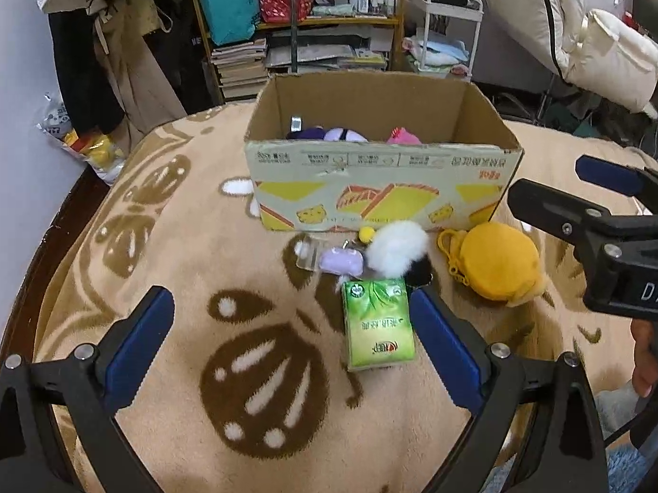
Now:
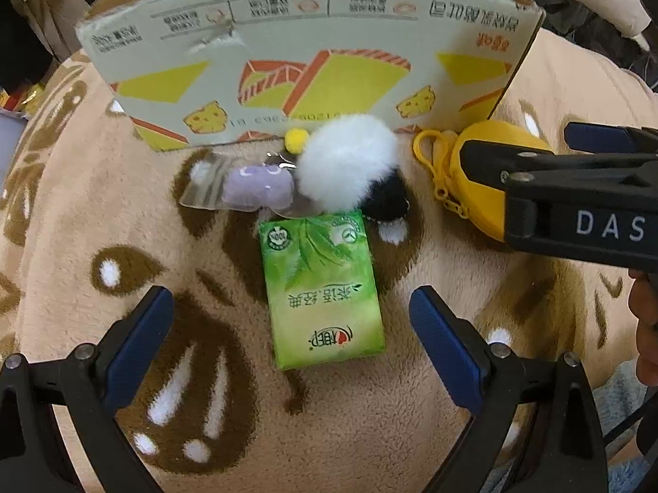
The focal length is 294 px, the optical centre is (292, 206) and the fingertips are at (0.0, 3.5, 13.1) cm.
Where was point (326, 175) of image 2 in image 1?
[386, 256]
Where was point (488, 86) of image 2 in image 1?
[487, 201]
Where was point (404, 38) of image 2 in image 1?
[436, 178]
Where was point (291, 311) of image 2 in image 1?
[363, 331]
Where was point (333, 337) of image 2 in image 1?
[386, 347]
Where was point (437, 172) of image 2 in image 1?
[451, 257]
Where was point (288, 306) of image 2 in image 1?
[361, 328]
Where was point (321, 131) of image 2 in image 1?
[383, 230]
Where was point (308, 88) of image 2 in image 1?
[378, 203]
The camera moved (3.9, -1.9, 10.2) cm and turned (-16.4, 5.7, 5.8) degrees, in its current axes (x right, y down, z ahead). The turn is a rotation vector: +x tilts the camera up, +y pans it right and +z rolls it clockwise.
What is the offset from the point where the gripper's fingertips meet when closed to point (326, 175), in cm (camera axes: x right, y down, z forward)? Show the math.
Match in image 1: (386, 256)
Lens distortion: too large to triangulate
Depth ~ 13.9 cm
Right of the camera = (x - centre x) * depth / focal length = (326 - 292) * 13.9 / 294 = 1.6 cm
Down from the camera = (y - centre y) * depth / focal length = (175 - 206) * 13.9 / 294 = -1.5 cm
Offset = (right, down, depth) - fingertips = (1.6, -1.5, 13.9) - (0.0, 3.5, 13.1) = (1.6, -5.0, 0.8) cm
Between the fingers? no
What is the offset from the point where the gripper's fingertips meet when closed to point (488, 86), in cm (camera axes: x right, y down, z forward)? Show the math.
Match in image 1: (487, 201)
Lens distortion: too large to triangulate
Depth ~ 13.9 cm
Right of the camera ~ 12.0 cm
Down from the camera ~ -7.3 cm
Offset = (right, down, depth) - fingertips = (12.0, -7.3, 13.9) - (0.0, 3.5, 13.1) = (12.0, -10.8, 0.8) cm
Between the fingers? no
